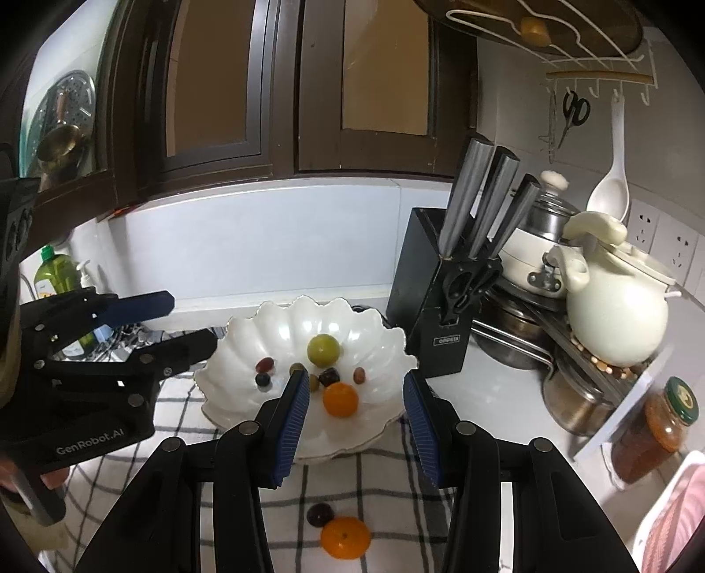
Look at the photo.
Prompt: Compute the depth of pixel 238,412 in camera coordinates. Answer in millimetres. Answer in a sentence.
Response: Along the camera's viewing axis, pixel 238,412 is 305mm out.

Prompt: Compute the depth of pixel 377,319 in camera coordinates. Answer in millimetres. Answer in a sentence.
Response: Along the camera's viewing axis, pixel 377,319 is 411mm out.

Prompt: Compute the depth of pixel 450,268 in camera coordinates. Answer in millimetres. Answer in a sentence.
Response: Along the camera's viewing axis, pixel 450,268 is 281mm out.

